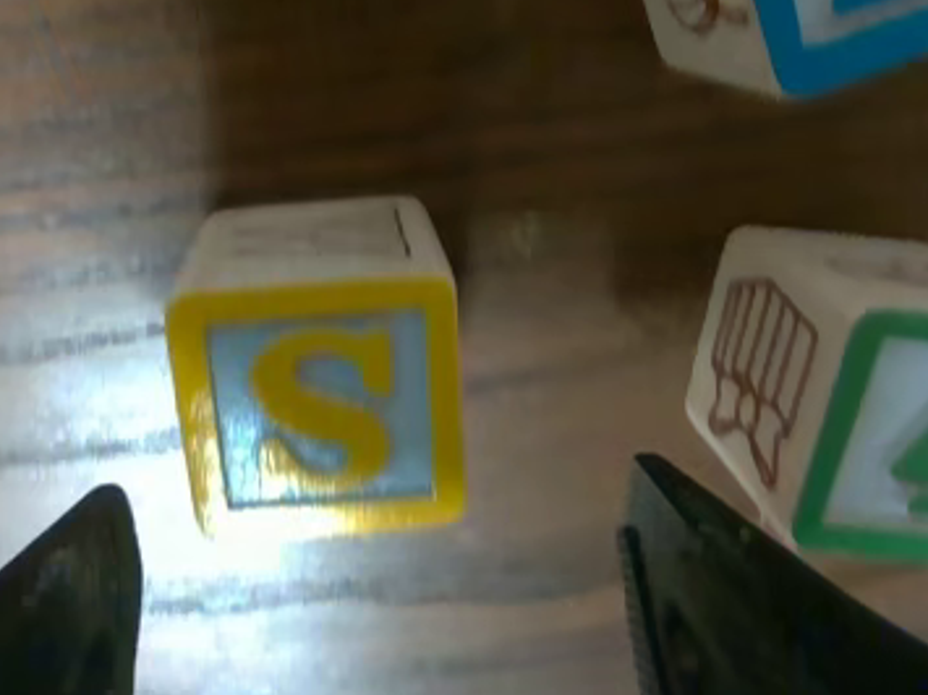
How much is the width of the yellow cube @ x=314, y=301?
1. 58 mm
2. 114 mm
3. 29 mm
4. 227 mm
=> 3.
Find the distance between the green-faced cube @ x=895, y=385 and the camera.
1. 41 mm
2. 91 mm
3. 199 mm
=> 2.
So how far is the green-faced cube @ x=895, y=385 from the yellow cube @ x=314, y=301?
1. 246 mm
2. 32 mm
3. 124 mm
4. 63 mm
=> 4.
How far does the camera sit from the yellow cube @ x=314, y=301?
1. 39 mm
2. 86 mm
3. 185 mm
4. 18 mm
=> 2.
